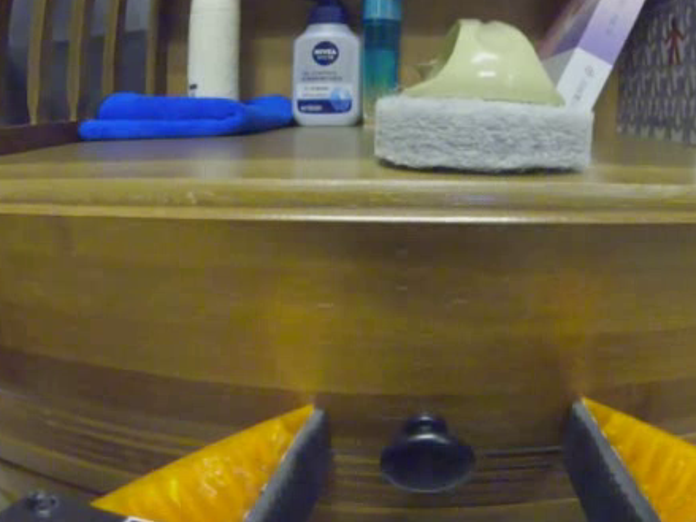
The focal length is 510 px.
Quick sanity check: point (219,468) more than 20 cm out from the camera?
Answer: No.
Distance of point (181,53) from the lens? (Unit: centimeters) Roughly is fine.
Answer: 46
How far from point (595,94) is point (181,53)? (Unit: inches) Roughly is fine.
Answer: 16
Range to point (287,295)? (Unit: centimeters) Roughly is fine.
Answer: 13
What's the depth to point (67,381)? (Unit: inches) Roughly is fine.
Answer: 6
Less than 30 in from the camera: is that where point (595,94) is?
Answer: Yes.
